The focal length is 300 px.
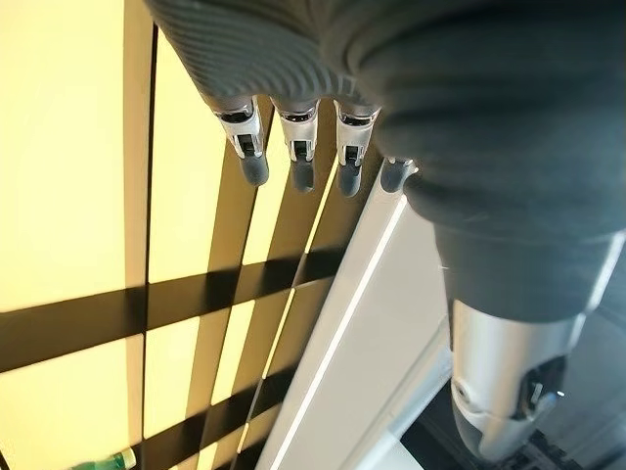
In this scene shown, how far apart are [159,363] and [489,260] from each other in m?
1.003

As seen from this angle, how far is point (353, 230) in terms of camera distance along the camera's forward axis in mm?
1006

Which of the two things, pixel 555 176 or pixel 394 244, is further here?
pixel 394 244

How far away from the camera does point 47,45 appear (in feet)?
1.300

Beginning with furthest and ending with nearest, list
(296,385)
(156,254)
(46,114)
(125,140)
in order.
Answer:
(296,385), (156,254), (125,140), (46,114)

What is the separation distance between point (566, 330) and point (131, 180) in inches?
24.42

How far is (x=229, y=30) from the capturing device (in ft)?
0.251

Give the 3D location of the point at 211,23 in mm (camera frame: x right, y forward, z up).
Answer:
(-27, 75, 56)

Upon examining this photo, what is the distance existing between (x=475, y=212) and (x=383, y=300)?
0.897 metres

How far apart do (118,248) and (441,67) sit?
2.326 feet

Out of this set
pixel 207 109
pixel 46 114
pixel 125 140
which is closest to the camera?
pixel 46 114

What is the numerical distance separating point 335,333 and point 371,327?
0.163 m

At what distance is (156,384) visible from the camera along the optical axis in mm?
919

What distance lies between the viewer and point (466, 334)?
7.8 cm

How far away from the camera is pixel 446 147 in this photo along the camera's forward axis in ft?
0.194

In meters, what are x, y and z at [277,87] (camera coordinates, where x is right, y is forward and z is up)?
(-0.013, 0.094, 0.051)

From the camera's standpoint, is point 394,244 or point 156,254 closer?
point 156,254

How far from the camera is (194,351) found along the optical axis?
938mm

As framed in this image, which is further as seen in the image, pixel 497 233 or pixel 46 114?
pixel 46 114

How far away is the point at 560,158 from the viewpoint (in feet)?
0.170

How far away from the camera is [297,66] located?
0.085 metres

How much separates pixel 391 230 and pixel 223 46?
0.826m

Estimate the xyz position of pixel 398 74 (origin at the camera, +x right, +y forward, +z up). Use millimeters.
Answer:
(15, 58, 34)
